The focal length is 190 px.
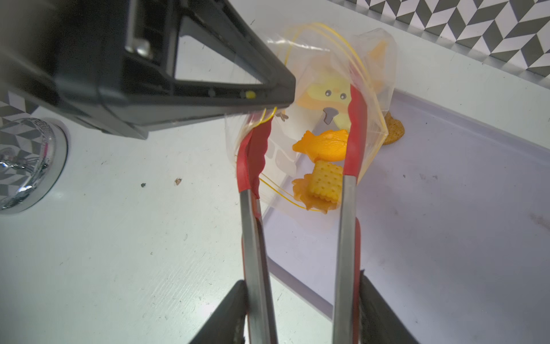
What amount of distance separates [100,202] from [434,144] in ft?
1.54

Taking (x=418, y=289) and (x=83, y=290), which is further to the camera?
(x=83, y=290)

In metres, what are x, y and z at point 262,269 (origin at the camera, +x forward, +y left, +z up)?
(0.084, 0.009, -0.037)

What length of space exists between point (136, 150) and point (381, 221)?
1.188ft

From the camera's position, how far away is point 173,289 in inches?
9.28

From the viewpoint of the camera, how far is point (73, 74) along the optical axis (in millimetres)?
60

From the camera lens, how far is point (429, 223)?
22.5 centimetres

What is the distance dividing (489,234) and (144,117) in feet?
1.09

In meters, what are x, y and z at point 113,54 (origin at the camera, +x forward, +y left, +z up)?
(0.065, 0.057, 0.038)

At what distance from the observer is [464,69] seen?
28.2 centimetres

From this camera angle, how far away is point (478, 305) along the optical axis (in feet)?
0.65

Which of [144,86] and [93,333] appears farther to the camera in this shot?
[93,333]

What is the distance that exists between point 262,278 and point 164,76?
87 millimetres

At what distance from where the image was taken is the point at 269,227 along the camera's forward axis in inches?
9.54

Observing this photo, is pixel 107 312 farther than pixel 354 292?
Yes

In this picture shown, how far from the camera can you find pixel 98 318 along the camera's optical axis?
237 millimetres

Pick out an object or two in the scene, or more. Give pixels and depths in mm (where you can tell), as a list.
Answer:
- clear bag [378,89]
- purple tray [447,208]: 228 mm

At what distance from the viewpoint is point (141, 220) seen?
0.870ft
